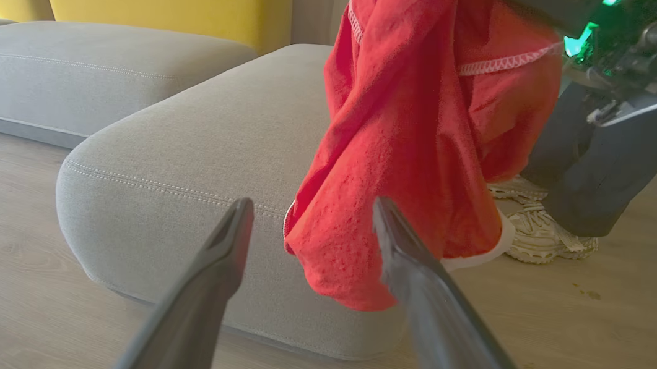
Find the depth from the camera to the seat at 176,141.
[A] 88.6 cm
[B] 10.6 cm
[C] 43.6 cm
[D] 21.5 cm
C

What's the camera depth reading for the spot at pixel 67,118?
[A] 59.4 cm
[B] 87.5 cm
B

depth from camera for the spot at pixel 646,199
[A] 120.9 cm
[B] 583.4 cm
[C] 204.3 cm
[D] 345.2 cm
A

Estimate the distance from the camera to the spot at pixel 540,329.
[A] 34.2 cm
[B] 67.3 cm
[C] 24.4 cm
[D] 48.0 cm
B

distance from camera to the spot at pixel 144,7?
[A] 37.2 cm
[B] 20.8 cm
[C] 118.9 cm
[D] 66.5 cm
C

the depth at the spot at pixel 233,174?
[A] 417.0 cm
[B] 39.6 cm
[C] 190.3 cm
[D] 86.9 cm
B

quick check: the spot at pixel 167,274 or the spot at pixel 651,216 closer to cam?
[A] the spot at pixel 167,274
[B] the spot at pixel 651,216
A

